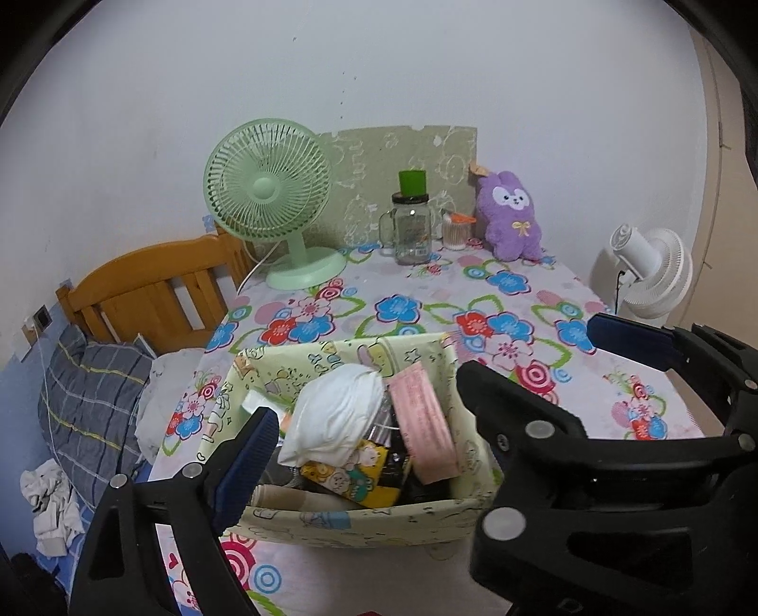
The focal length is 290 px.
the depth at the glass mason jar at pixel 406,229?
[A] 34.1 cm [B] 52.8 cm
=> [B] 52.8 cm
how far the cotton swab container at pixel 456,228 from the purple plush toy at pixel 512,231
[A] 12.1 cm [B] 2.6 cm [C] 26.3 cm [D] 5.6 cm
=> [A] 12.1 cm
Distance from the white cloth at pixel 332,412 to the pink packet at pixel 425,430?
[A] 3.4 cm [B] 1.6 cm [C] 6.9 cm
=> [C] 6.9 cm
